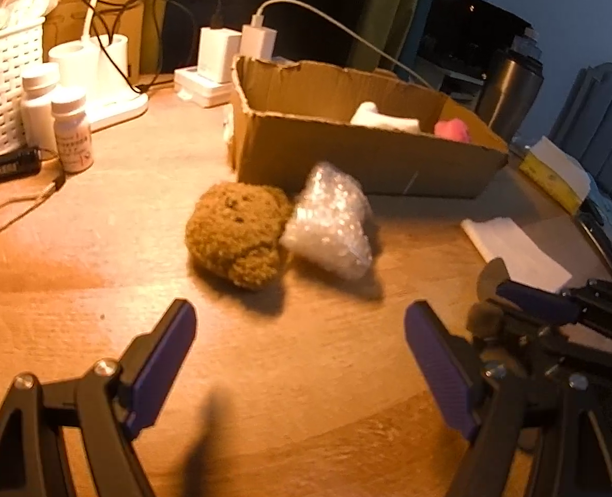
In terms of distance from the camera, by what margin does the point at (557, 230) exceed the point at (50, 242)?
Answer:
By about 16.8cm.
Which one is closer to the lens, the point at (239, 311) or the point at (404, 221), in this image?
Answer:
The point at (239, 311) is closer to the camera.
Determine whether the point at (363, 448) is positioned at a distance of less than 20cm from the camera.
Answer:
Yes.
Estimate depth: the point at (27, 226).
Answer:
15.0cm.
